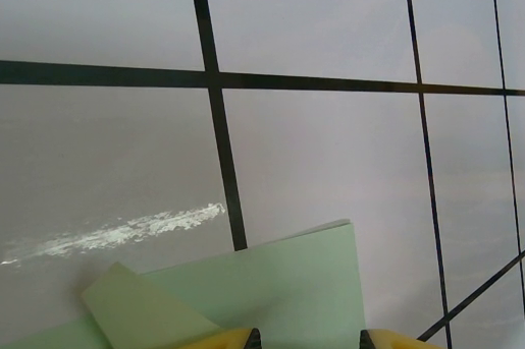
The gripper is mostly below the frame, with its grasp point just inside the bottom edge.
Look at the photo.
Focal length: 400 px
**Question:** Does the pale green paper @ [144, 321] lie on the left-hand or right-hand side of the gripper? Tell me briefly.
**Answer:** I'd say left.

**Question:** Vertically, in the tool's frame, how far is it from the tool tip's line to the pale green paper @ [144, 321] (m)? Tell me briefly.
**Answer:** Looks like 0.013 meters up.

